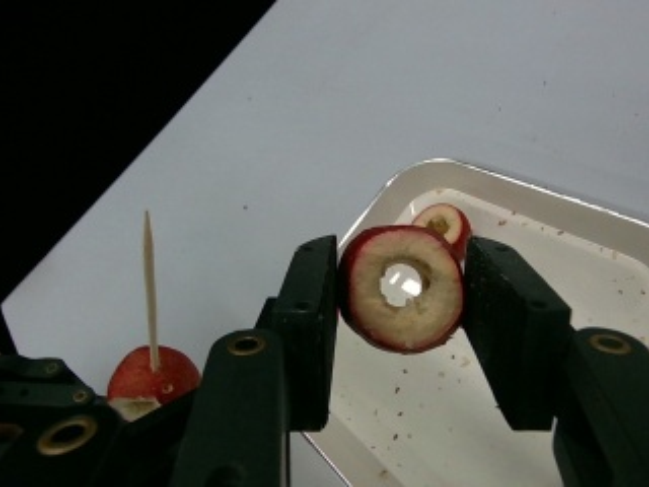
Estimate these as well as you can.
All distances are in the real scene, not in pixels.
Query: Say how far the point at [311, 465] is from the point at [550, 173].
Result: ~18.3 centimeters
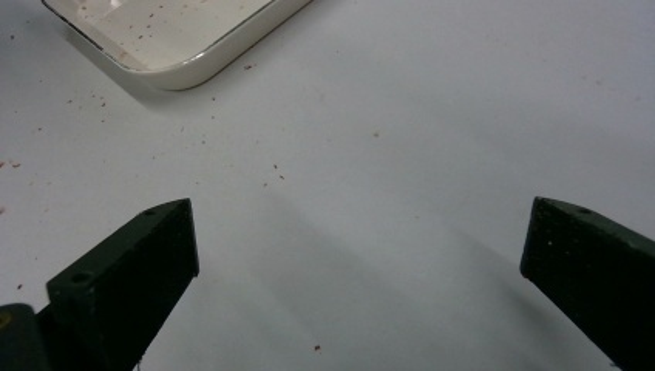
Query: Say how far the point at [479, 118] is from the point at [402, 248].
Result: ~6.7 centimeters
